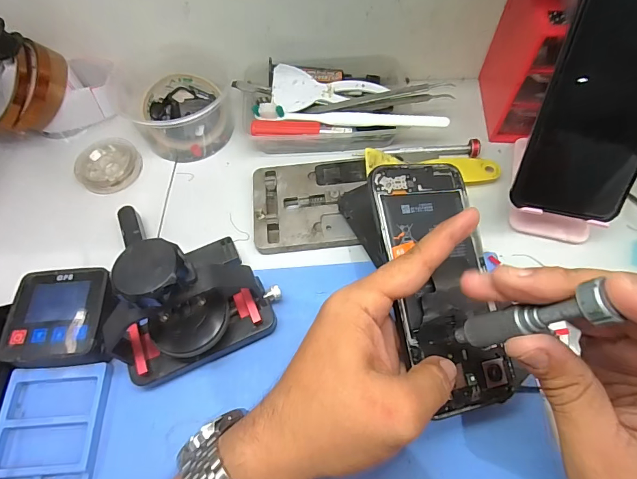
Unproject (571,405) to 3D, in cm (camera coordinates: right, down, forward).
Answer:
(10.8, 7.1, 16.5)

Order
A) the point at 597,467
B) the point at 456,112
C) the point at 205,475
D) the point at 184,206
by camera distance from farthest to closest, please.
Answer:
the point at 456,112, the point at 184,206, the point at 205,475, the point at 597,467

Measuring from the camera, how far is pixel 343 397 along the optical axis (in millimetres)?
178

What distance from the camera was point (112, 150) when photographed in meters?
0.393

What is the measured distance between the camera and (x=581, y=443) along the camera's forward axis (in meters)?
0.160

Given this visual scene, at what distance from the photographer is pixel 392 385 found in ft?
0.585

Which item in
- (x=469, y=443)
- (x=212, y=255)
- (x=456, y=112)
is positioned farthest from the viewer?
(x=456, y=112)

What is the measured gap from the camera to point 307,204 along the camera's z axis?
1.148 feet

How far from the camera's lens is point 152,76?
0.416 m

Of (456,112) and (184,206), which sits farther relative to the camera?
(456,112)

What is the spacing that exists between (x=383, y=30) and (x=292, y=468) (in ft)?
1.280

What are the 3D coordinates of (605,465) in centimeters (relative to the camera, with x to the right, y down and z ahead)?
(11.4, 9.0, 15.3)

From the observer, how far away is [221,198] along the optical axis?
37.8 cm

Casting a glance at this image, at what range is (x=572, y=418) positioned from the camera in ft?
0.539

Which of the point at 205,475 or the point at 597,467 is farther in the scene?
the point at 205,475

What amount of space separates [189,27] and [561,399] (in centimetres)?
42.9

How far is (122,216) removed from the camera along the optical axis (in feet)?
1.117

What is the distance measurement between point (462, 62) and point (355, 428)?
0.406 m

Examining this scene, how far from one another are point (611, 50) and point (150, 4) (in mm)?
389

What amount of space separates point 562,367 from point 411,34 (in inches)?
13.87

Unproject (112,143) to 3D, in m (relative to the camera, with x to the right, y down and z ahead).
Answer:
(-0.209, -0.097, 0.391)

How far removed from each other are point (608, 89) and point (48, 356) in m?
0.425

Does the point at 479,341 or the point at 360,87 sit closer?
the point at 479,341
